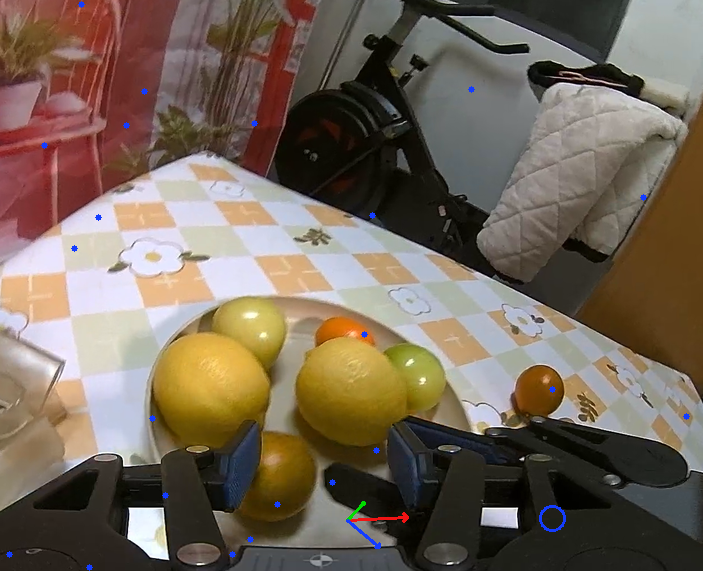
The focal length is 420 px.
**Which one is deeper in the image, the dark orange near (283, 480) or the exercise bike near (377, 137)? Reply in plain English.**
The more distant is the exercise bike.

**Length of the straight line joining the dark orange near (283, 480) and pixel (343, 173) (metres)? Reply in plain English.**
It comes to 1.217 metres.

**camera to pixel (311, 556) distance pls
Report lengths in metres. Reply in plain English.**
Close to 0.057 metres.

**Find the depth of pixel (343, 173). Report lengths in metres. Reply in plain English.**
Maybe 1.294 metres.

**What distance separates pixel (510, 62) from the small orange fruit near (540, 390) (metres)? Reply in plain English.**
1.222 metres or so.

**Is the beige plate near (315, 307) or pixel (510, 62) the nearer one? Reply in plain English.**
It's the beige plate near (315, 307).

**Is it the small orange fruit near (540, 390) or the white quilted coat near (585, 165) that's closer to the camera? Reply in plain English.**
The small orange fruit, it seems.

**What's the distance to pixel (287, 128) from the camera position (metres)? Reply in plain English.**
1.373 metres.

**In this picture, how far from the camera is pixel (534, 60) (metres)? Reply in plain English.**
It's roughly 1.087 metres from the lens.

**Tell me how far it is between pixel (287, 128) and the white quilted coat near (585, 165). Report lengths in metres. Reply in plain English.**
Just about 0.984 metres.

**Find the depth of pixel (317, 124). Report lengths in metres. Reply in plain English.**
It's roughly 1.296 metres from the lens.

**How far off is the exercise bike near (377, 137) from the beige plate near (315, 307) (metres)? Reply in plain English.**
Estimated: 0.977 metres.

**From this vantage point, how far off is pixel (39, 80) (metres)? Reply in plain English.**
0.522 metres, roughly.

